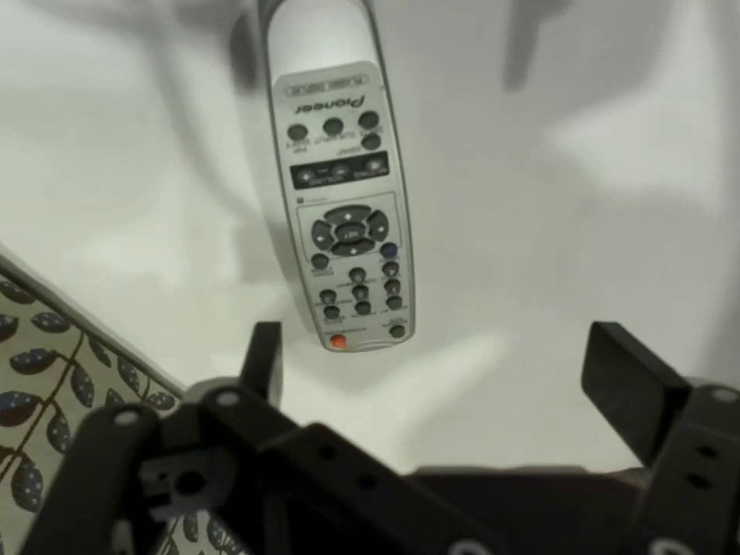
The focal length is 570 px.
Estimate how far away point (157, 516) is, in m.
0.110
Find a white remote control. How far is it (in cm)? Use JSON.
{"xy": [346, 189], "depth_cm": 21.0}
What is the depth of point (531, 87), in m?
0.209
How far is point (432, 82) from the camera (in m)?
0.205
